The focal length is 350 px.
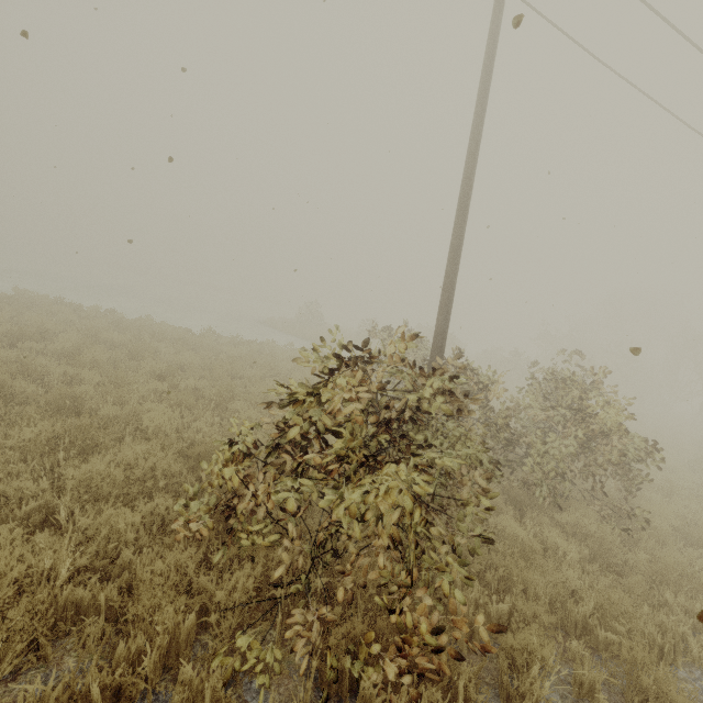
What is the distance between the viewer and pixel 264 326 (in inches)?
1107

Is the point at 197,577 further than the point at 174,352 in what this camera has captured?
No

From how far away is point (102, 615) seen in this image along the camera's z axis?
2945 mm

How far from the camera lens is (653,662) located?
3322mm

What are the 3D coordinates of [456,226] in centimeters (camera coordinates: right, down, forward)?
(209, -249, 701)

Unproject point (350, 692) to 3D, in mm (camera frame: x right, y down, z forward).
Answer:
(-4, 2769, 2854)

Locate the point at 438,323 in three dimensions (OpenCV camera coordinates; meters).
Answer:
(1.73, -0.55, 6.96)

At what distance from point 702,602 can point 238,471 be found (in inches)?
260

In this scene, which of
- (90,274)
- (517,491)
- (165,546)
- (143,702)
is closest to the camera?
(143,702)

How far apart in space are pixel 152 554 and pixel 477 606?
3532 millimetres

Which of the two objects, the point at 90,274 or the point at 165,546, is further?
the point at 90,274

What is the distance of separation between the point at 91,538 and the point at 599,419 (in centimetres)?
785

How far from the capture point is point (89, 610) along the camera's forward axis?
304 cm

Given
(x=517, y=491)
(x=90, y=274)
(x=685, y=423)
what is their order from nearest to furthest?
(x=517, y=491) < (x=685, y=423) < (x=90, y=274)

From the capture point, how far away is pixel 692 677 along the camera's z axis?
3805mm

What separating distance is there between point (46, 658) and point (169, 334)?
499 inches

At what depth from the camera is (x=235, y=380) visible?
10.3 m

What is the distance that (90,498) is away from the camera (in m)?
4.03

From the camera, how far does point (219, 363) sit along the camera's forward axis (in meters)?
10.6

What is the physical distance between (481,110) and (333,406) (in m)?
7.23

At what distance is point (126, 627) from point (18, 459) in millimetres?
3139

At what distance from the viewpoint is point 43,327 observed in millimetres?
10266
